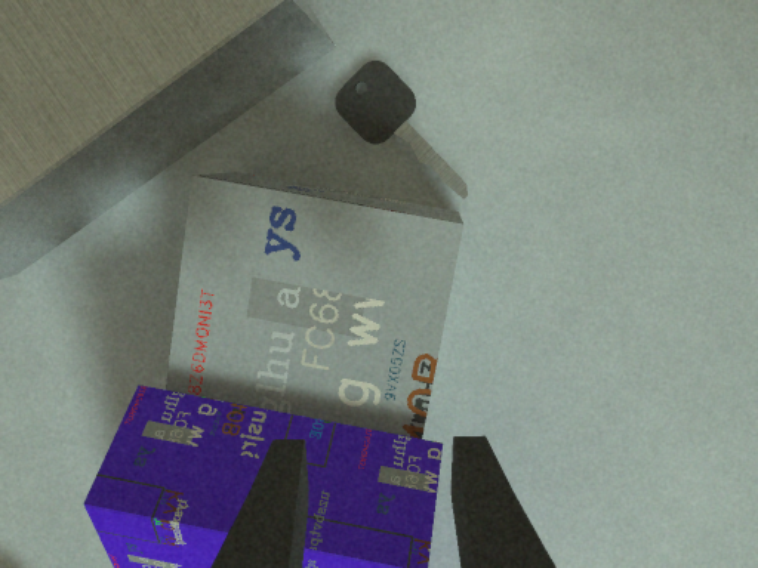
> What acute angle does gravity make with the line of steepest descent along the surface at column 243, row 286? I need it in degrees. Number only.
90
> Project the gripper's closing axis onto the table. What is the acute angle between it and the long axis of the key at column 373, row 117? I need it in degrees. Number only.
46
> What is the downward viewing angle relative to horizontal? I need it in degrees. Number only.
79
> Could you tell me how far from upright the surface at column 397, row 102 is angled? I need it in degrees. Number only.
90
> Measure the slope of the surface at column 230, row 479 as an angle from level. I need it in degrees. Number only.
52
